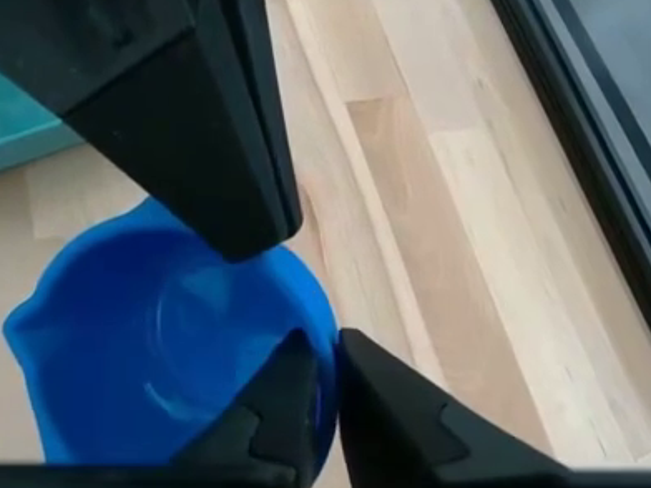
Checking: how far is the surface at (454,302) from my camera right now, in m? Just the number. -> 0.308
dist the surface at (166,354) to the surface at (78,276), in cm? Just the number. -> 3.3
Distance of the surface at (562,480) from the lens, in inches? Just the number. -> 1.4
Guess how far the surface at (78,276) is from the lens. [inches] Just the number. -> 4.3
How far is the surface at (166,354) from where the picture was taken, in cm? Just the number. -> 13.1
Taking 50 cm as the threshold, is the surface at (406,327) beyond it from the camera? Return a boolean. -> False
